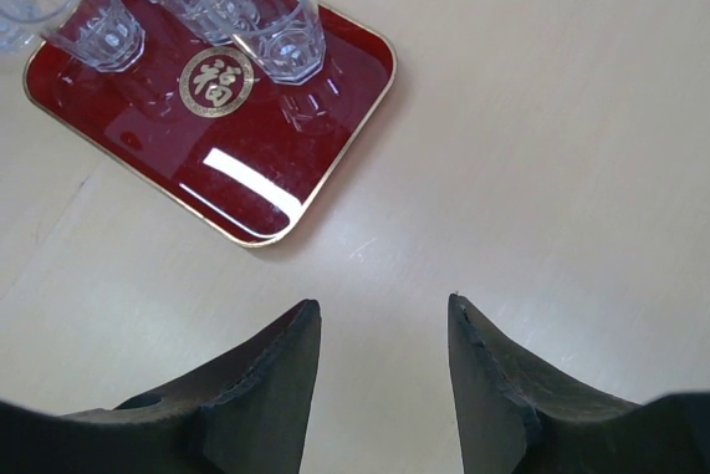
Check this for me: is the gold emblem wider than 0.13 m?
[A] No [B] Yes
[A] No
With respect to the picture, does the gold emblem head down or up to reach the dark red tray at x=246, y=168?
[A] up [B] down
[B] down
